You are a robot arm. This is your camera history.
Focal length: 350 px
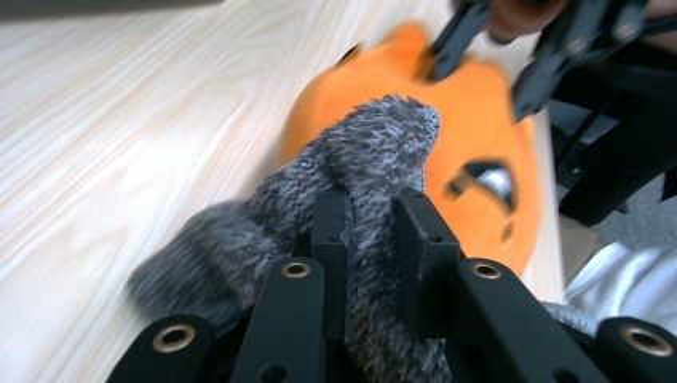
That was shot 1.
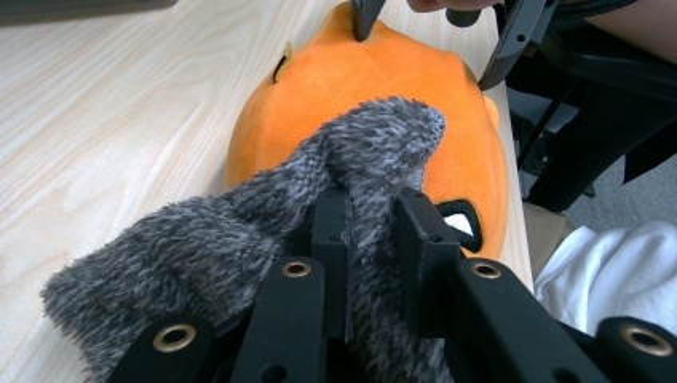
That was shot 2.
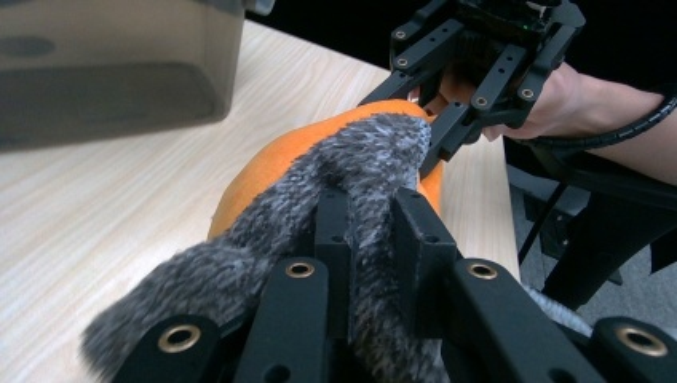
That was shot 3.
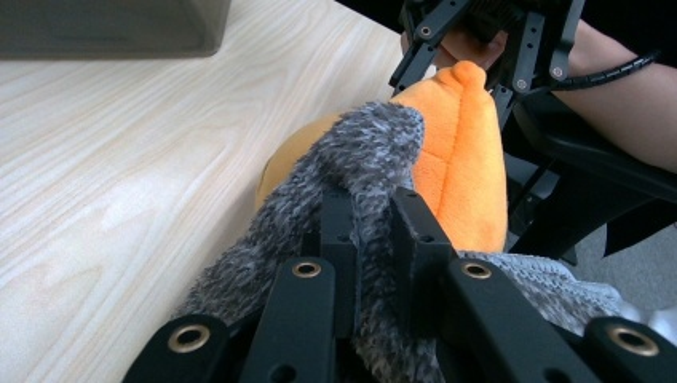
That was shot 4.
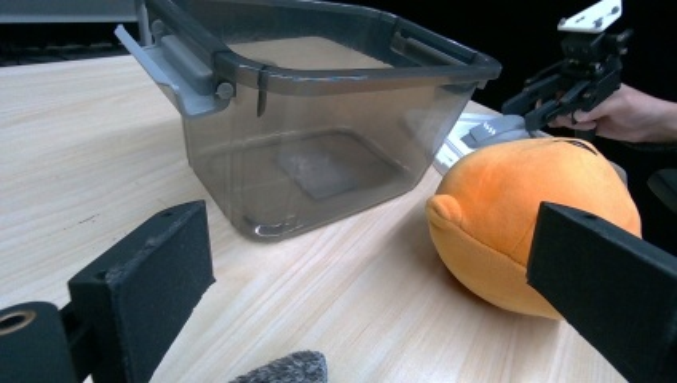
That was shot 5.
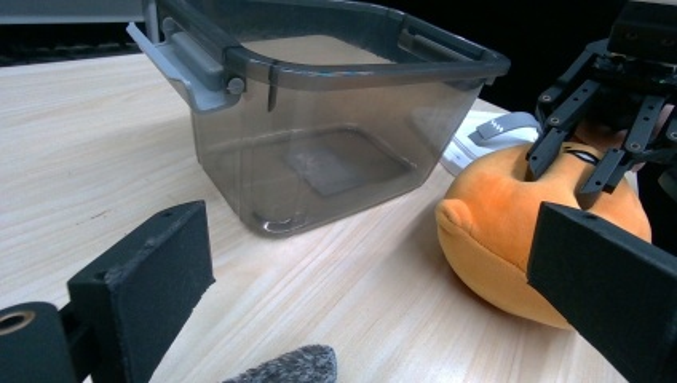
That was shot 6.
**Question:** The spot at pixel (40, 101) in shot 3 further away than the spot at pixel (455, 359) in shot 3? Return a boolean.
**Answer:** True

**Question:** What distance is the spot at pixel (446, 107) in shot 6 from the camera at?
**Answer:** Depth: 26.5 cm.

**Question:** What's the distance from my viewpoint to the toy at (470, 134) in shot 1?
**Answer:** The toy at (470, 134) in shot 1 sits about 14.7 cm away.

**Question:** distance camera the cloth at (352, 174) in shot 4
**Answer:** 10.7 cm, roughly.

